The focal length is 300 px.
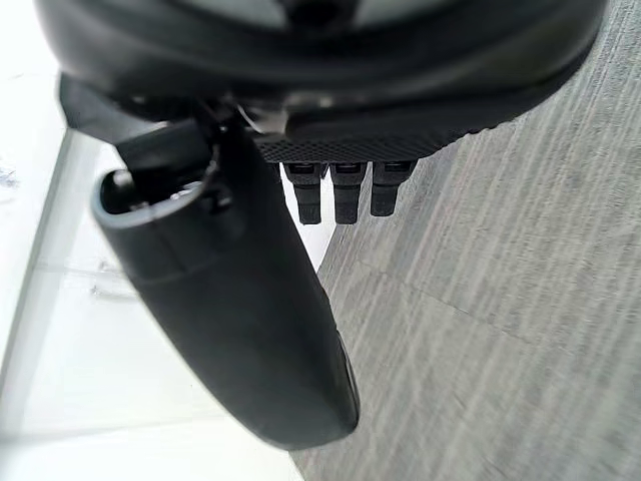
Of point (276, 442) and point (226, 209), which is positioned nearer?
point (226, 209)

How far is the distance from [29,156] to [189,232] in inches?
28.12

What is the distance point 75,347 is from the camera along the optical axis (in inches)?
26.91

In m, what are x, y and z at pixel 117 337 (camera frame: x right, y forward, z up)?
(-0.494, 0.727, -0.222)

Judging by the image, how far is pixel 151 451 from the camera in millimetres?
772

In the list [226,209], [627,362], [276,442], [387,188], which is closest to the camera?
[226,209]

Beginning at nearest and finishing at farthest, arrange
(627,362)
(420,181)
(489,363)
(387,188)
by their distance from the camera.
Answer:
1. (387,188)
2. (627,362)
3. (489,363)
4. (420,181)

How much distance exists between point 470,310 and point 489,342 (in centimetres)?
7.3

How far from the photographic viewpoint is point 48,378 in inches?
26.34

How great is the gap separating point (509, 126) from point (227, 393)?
828 mm

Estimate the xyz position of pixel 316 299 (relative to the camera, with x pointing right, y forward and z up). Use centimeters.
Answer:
(-0.2, 6.7, -1.2)

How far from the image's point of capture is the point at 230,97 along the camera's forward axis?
0.162 ft

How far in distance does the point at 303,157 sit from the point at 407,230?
2.564ft

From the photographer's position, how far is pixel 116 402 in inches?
30.20

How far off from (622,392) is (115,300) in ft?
3.23

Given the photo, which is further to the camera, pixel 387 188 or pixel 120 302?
pixel 120 302

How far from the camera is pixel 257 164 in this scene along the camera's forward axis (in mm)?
57

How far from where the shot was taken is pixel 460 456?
0.60 meters

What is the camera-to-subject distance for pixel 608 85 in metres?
0.56

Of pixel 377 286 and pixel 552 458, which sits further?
pixel 377 286

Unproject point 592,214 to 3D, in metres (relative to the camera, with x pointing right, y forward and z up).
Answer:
(0.485, 0.540, 0.053)

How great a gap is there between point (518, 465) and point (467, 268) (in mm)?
375

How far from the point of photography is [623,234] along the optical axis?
501 mm
